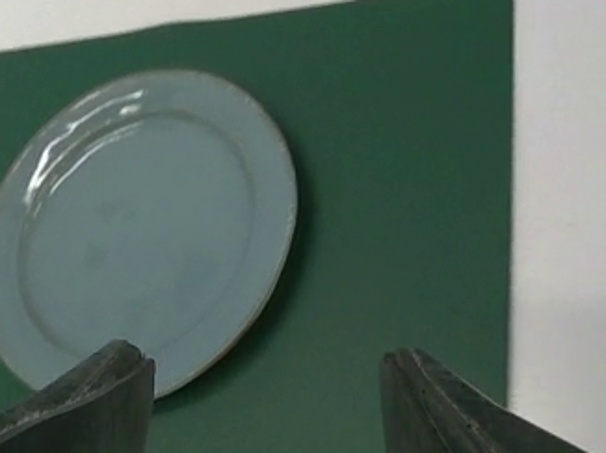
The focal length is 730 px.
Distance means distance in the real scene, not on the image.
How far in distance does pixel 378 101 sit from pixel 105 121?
0.184m

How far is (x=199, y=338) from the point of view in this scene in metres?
0.404

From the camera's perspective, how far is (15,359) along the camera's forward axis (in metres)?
0.435

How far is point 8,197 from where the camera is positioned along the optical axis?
48.7cm

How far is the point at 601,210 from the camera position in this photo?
1.240ft

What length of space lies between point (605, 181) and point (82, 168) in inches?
12.68

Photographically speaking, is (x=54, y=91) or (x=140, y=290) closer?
(x=140, y=290)

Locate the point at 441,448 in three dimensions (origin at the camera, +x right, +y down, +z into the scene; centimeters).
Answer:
(1.8, 2.9, 9.5)

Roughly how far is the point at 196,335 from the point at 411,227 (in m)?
0.134

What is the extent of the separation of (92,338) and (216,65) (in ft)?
0.655

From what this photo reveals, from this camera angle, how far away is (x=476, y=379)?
0.364m

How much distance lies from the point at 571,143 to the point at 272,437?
224 mm

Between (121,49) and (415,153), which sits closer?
(415,153)

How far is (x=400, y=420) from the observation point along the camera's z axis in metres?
0.125

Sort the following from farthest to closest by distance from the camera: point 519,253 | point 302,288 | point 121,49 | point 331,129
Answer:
point 121,49 → point 331,129 → point 302,288 → point 519,253

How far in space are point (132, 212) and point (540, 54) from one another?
0.261m

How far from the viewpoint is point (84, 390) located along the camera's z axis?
10.6 centimetres

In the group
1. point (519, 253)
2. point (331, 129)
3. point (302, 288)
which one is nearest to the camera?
point (519, 253)

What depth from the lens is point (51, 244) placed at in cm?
47.1

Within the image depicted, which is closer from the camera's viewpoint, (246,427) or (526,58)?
(246,427)

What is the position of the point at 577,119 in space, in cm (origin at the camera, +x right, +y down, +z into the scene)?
(14.8, -5.7, 40.2)

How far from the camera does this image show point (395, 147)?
0.429 m

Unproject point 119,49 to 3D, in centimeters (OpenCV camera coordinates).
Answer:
(-13.4, -12.9, 53.4)
